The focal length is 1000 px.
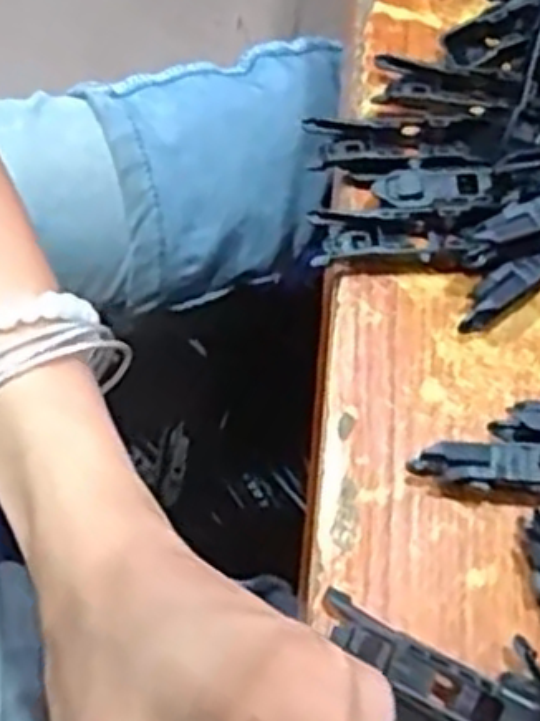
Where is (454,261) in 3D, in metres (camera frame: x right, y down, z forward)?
(0.062, -0.035, 0.347)

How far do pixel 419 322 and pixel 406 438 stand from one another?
41 millimetres

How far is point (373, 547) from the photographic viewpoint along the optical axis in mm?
323

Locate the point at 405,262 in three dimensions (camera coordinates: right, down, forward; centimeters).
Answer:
(4.6, -3.5, 35.0)

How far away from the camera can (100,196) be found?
1.719 feet

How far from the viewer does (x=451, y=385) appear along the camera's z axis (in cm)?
34.0

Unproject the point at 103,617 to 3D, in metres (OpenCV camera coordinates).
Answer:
(-0.037, 0.056, 0.229)

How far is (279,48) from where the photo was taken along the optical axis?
58.1cm

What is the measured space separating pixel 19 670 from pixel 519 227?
268 millimetres

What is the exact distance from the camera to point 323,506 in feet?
1.07

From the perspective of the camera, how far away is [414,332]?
1.135 feet

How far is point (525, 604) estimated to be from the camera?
1.051 ft

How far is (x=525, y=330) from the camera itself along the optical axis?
34.8 centimetres

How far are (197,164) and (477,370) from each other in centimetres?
24.3

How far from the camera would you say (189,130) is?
1.742 feet
